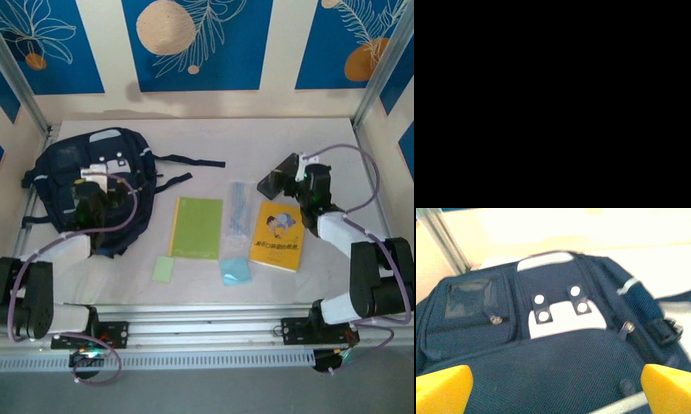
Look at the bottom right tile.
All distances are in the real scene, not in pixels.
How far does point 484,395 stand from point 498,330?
3.51 inches

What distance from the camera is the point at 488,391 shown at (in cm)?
16.3

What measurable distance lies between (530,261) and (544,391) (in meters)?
0.238

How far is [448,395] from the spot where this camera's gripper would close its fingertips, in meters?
0.053

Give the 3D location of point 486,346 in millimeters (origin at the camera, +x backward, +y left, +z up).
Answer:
(-209, 84, -44)

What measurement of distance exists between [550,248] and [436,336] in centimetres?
33.8

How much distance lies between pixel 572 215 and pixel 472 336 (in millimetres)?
337

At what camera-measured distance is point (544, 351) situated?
192mm

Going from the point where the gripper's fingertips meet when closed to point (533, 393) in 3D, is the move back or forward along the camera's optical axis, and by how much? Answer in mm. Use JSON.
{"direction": "forward", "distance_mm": 67}

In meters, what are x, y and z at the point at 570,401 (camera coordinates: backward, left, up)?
(-0.154, -0.015, -0.083)

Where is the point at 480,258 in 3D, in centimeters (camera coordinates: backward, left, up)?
(-48.4, 21.0, 15.0)

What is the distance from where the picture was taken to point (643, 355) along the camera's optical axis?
202mm

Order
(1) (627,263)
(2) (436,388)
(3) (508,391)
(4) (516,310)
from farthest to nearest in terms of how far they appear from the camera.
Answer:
(1) (627,263) > (4) (516,310) > (3) (508,391) > (2) (436,388)

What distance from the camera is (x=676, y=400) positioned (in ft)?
0.224

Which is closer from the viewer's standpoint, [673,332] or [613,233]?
[673,332]

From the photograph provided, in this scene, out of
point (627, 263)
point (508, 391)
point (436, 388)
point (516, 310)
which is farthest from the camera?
point (627, 263)

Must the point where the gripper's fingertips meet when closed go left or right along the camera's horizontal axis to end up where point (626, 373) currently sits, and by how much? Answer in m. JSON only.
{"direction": "right", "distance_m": 0.071}

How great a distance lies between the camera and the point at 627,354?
183 millimetres

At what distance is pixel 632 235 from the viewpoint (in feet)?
1.347

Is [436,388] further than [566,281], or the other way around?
[566,281]

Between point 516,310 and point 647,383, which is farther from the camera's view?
point 516,310

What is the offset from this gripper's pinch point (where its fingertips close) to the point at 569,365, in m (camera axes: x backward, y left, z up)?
(-0.086, -0.016, -0.023)

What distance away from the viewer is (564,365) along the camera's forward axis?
180 millimetres

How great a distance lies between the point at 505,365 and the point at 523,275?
171 millimetres

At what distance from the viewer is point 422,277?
366mm

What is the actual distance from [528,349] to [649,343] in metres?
0.148

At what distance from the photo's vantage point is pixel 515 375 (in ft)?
0.567
